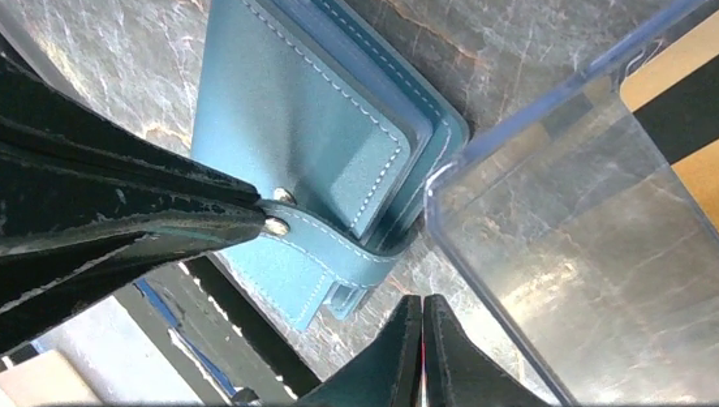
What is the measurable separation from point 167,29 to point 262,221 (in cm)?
9.6

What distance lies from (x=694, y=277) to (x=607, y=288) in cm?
2.1

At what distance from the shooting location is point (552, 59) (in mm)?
116

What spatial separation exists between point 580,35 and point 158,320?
12.18 inches

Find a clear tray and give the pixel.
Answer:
(610,265)

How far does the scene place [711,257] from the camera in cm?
11.0

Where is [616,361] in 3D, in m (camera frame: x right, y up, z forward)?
(0.068, -0.042, 0.138)

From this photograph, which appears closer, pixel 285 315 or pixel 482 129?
pixel 482 129

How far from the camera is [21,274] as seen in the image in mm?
118

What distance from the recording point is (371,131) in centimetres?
13.7

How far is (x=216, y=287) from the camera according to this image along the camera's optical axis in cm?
29.0

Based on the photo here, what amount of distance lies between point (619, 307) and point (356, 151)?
0.076 m

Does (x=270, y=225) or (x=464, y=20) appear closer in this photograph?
(x=464, y=20)

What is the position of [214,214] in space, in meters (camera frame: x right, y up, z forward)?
(-0.033, -0.003, 0.135)

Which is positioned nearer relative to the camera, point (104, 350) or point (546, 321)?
point (546, 321)

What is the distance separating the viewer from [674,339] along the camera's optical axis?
124 millimetres

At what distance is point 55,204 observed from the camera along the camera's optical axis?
3.88 inches

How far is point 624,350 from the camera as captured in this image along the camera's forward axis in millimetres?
135
